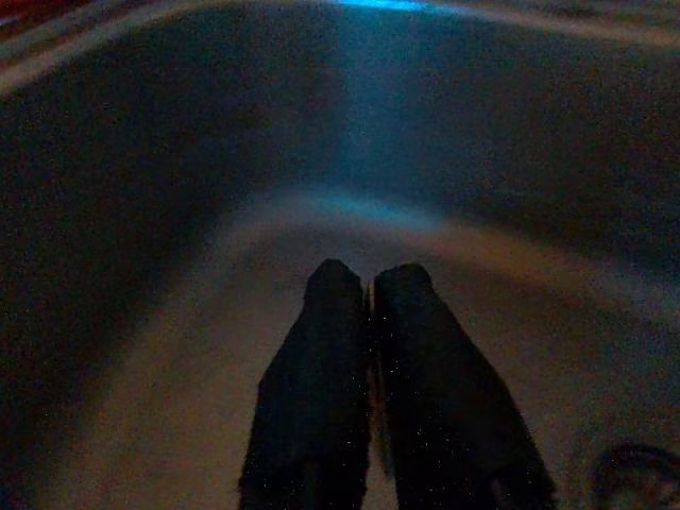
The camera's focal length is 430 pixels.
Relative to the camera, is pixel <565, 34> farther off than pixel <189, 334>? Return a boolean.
False
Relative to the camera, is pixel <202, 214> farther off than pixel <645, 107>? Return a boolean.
True
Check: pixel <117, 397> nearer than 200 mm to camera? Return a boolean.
False
